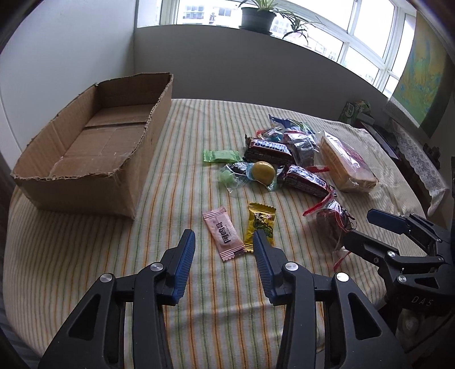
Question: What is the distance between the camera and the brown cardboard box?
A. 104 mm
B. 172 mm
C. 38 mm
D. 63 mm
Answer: B

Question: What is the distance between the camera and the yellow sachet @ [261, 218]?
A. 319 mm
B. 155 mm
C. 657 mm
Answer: B

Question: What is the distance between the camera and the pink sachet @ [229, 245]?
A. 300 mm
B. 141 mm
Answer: B

